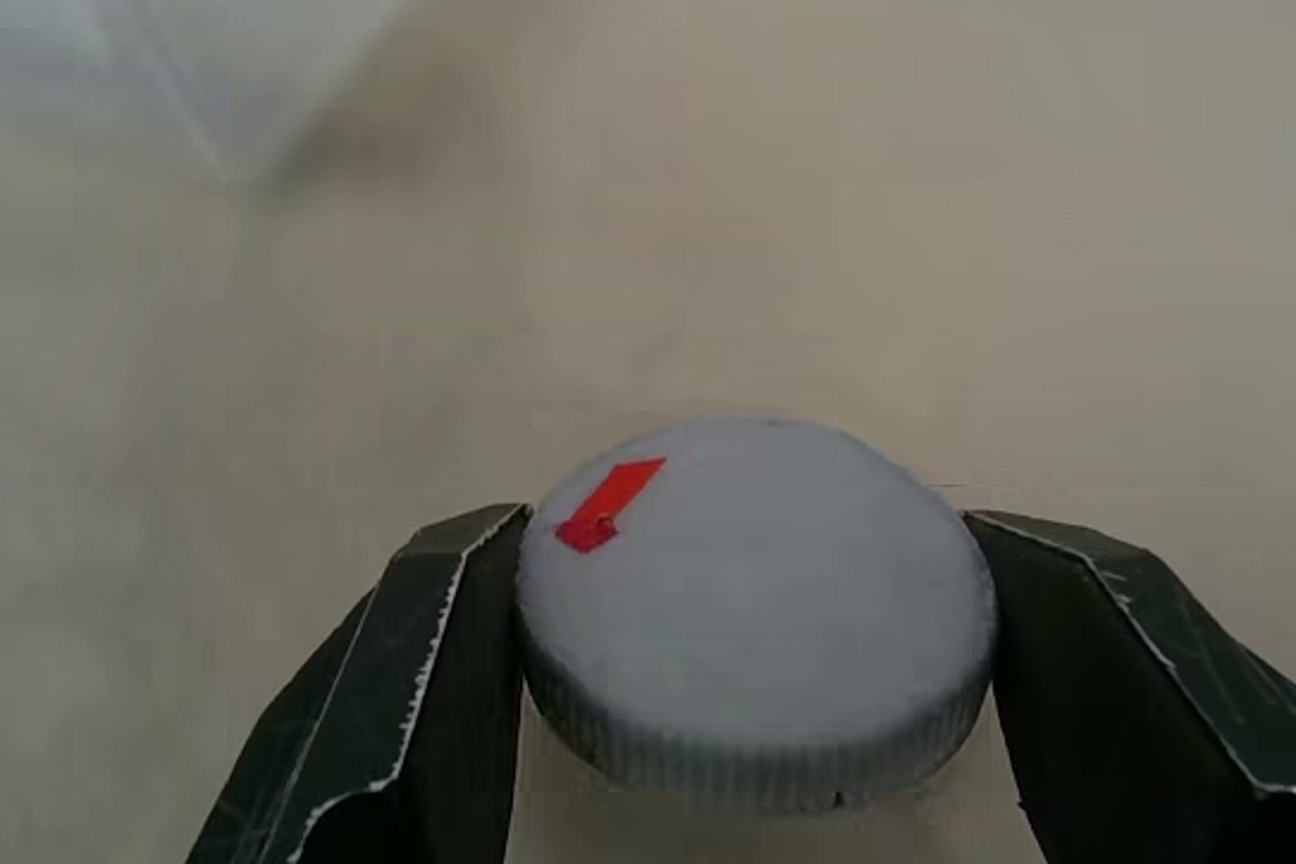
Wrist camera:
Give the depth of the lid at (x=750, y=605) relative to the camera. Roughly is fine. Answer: around 3 in
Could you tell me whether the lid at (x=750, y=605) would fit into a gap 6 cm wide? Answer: yes
